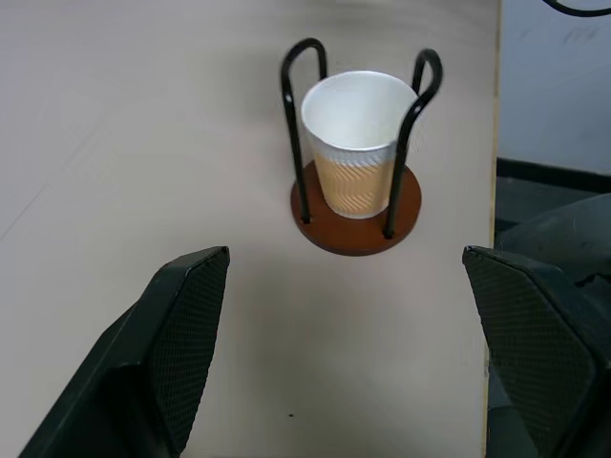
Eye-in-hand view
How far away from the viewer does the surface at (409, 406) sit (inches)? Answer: 9.0 inches
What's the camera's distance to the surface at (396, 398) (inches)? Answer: 9.1 inches
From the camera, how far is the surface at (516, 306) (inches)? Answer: 3.1 inches
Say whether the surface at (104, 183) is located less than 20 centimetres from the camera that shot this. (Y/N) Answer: N
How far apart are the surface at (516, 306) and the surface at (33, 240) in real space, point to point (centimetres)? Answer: 36.4 centimetres
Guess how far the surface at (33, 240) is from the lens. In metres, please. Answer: 0.316 metres
